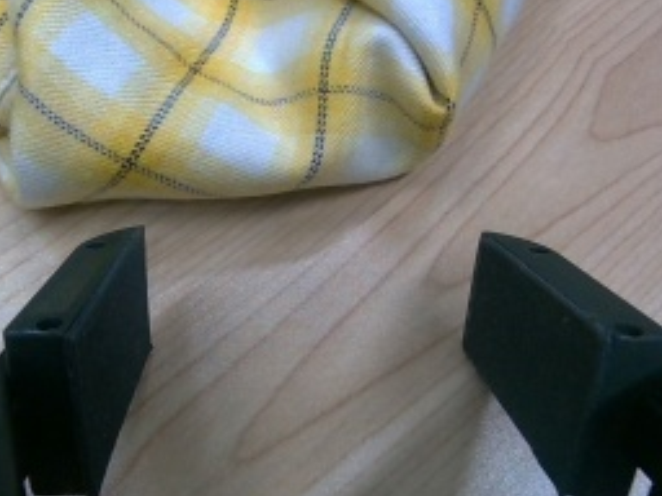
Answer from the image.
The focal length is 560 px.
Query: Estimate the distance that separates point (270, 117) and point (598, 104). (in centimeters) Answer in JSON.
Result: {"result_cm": 8.6}
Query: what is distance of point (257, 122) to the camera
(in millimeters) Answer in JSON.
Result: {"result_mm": 106}
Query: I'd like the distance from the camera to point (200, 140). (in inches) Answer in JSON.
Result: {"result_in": 4.0}
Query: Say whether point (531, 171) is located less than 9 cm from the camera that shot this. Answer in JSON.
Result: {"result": false}
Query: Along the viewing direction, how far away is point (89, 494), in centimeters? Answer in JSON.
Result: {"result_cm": 6.5}
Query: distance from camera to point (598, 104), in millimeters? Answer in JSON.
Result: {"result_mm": 146}
